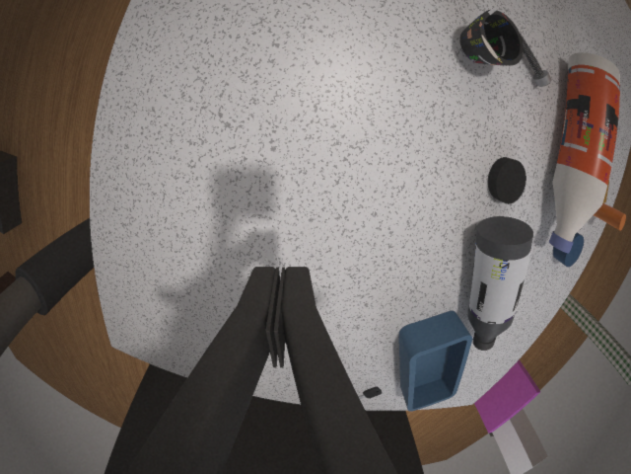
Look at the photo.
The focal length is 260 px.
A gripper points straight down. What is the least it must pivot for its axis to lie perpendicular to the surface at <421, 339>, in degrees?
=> 90
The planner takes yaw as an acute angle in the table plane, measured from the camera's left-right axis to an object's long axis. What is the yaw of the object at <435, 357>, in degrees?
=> 76
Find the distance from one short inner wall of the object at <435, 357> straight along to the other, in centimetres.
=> 13.6
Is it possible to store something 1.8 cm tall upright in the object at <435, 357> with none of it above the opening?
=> yes
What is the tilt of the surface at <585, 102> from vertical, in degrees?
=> 13
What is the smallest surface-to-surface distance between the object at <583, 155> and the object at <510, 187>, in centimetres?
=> 4.8
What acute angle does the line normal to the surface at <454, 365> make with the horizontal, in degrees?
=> 0
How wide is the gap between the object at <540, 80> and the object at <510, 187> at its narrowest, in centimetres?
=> 8.6
